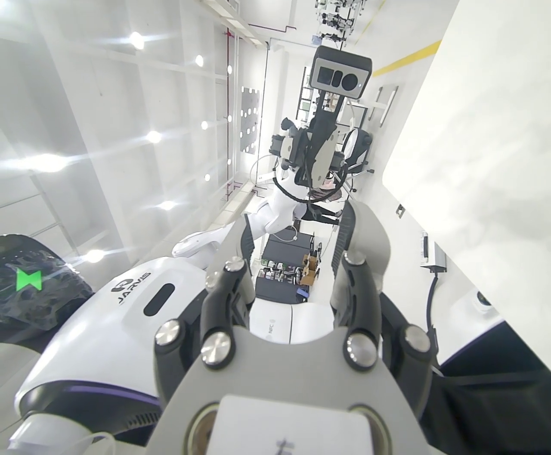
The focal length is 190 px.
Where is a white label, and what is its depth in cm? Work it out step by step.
Pixel: (247, 425)
Endpoints: (214, 425), (368, 425)
Apparent size = 368 − 214 = 154 px
Real size ≈ 3.5 cm
Distance from the camera = focal length × real size ÷ apparent size = 190 × 3.5 ÷ 154 = 4.3 cm
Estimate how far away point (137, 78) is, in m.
4.140
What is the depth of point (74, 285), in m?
0.427
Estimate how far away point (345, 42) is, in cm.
574.7
